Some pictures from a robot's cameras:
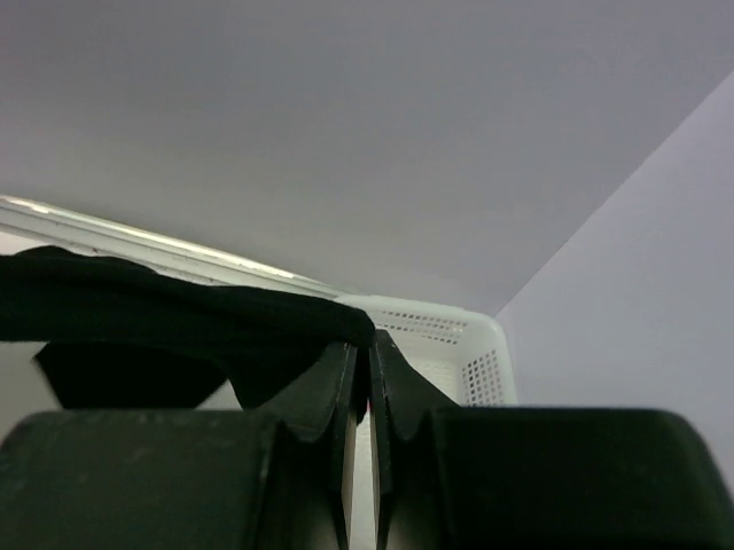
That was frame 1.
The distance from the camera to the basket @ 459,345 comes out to 717mm.
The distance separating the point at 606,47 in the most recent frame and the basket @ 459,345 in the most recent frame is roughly 455mm.
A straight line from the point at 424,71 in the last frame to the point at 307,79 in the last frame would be 119mm long.
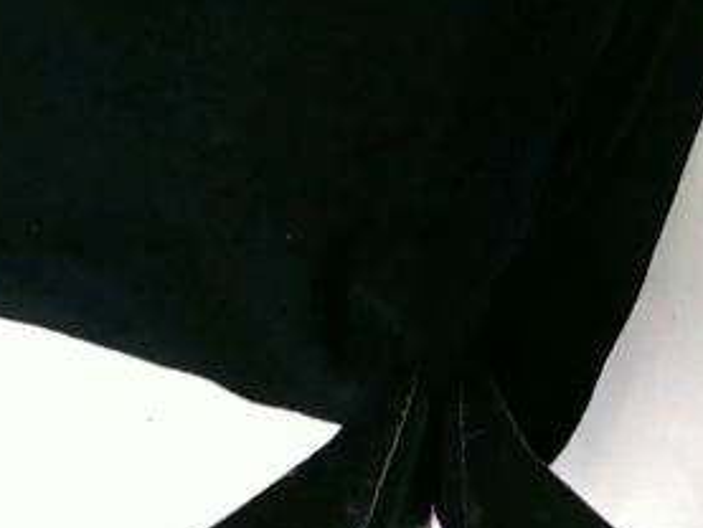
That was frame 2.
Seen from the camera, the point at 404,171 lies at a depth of 160mm.
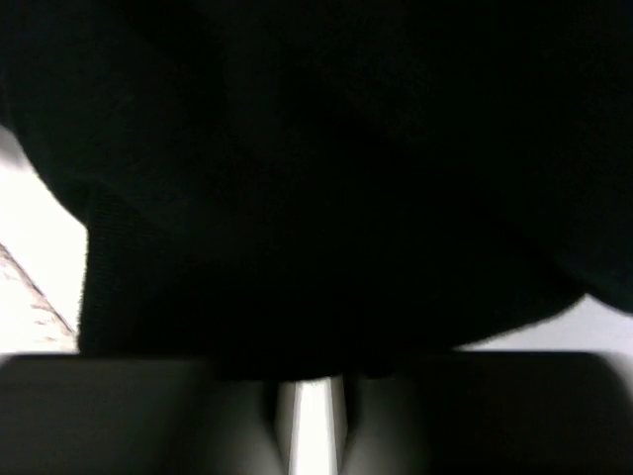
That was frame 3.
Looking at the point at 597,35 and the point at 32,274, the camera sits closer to the point at 597,35.
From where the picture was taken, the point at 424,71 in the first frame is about 437mm away.
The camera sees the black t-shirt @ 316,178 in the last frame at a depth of 119mm.
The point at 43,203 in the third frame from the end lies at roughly 698mm from the camera.
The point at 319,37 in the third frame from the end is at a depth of 425mm.
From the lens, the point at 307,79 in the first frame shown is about 462mm away.
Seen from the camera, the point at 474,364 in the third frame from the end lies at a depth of 694mm.
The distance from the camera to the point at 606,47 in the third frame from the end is 395mm.
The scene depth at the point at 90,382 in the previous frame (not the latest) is 202mm.
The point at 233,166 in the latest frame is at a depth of 121mm.
